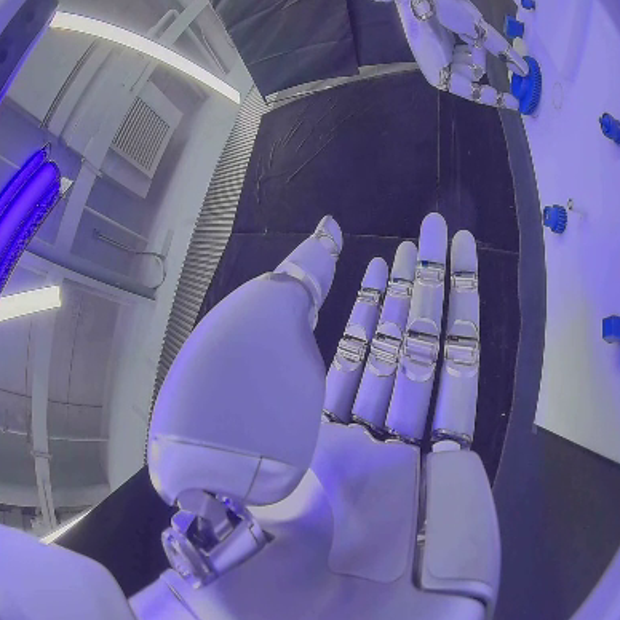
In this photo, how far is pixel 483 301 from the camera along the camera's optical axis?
0.464 meters

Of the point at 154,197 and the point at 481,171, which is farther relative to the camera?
the point at 154,197

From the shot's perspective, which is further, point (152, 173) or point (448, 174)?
point (152, 173)

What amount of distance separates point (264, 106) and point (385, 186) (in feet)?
2.876

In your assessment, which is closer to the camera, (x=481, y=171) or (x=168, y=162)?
(x=481, y=171)

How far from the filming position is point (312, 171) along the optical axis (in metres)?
0.756

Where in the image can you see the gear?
(526, 82)

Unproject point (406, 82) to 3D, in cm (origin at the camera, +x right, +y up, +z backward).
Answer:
(40.5, 74.1, -63.7)

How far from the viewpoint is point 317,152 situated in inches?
30.01

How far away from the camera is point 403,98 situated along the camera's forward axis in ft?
2.079

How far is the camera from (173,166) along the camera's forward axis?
4.671 ft

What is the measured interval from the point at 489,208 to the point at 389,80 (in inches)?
24.02

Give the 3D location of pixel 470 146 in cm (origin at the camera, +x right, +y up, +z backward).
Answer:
(52.5, 41.6, -50.4)

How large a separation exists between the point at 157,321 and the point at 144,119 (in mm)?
1350

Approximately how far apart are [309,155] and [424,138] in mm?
441

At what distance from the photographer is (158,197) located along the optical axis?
4.653 feet

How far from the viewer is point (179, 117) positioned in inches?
54.60

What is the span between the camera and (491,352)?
0.438m
